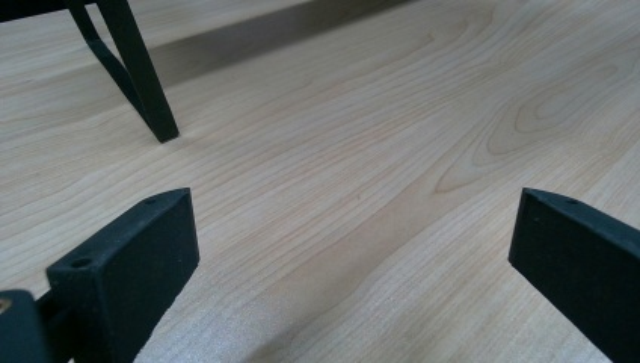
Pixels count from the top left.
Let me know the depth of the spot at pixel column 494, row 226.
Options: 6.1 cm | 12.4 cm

12.4 cm

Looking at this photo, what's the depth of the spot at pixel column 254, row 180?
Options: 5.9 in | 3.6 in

5.9 in

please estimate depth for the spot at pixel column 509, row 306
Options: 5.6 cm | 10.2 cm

10.2 cm

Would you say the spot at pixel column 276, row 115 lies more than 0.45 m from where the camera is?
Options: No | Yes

No

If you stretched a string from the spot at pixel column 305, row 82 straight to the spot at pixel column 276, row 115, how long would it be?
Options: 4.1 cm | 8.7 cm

4.1 cm

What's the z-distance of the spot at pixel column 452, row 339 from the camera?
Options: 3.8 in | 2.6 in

3.8 in

